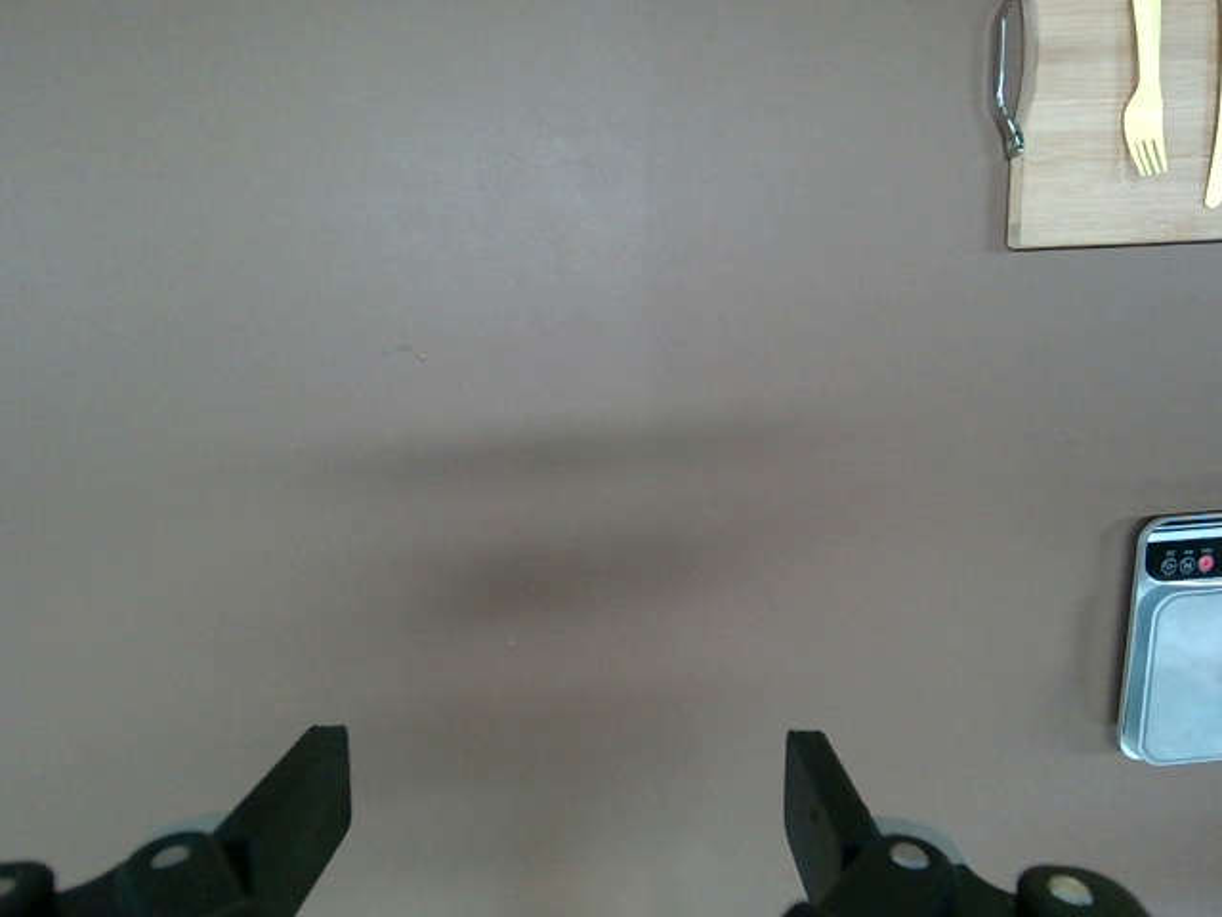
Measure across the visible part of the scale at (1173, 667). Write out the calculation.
True size ~ 19.7 cm
Edge pixels: (1170, 516), (1170, 763)
Size in the image = 763 - 516 = 247 px
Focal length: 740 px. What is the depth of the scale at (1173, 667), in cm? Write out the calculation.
Distance = focal length * true size / size in the image = 740 * 19.7 / 247 = 59.0 cm
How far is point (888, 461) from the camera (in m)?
0.537
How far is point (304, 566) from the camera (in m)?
0.521
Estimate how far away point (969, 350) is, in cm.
52.3
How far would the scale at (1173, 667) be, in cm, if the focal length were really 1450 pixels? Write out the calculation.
Distance = focal length * true size / size in the image = 1450 * 19.7 / 247 = 115.6 cm
